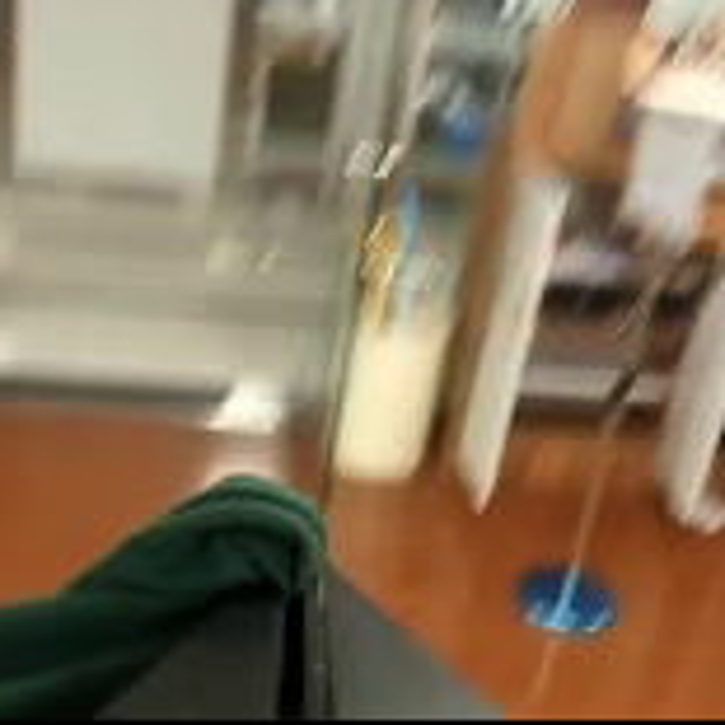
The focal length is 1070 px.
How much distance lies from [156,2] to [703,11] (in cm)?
85.0

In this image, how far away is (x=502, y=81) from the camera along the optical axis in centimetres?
173.6

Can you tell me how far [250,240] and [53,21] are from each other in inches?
19.41

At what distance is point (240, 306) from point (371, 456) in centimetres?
36.9

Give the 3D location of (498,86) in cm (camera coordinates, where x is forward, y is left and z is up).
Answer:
(173.9, -21.5, 44.0)

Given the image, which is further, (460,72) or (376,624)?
(460,72)

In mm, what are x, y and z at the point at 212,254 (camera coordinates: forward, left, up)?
(1928, 271, 195)

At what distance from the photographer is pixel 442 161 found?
5.878 feet

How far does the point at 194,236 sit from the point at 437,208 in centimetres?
43.9

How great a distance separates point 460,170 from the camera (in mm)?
1794

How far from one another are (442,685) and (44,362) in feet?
6.379

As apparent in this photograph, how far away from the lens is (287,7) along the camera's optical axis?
1760 millimetres

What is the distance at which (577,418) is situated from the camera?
1.885m

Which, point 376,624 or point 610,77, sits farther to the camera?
point 610,77

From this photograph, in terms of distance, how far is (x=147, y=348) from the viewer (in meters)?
1.987

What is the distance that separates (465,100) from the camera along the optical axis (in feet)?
5.747

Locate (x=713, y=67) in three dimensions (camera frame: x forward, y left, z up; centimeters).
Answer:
(158.5, -49.9, 42.1)

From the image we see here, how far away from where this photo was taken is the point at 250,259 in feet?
6.338

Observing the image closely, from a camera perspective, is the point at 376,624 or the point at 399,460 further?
the point at 399,460

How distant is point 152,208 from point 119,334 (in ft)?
0.817

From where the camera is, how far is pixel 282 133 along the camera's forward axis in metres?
1.846
